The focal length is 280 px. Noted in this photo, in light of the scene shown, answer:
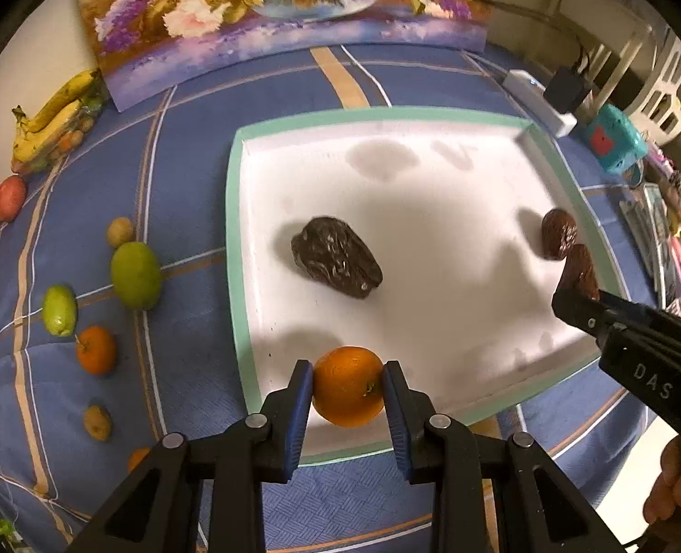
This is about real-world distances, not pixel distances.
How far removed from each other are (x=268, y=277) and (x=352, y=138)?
139 mm

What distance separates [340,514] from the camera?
0.411 feet

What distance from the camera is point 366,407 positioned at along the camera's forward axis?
11.0 centimetres

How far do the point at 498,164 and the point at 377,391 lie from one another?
0.233 meters

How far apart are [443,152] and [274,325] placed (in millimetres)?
200

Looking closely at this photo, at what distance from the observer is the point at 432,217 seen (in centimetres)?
19.6

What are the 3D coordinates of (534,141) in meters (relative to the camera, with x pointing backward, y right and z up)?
(-0.220, 0.205, 0.148)

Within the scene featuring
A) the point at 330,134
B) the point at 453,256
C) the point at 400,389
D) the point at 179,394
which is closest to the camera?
the point at 400,389

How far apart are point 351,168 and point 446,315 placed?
131 mm

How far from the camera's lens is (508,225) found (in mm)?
197

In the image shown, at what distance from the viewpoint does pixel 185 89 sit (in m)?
0.265

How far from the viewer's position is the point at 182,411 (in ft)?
0.482

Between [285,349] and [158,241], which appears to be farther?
[158,241]

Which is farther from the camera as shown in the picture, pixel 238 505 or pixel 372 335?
pixel 372 335

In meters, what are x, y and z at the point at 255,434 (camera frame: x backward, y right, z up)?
(-0.068, -0.024, -0.044)

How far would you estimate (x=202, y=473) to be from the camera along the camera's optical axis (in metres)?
0.058

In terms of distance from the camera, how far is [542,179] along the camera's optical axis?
21.9 cm
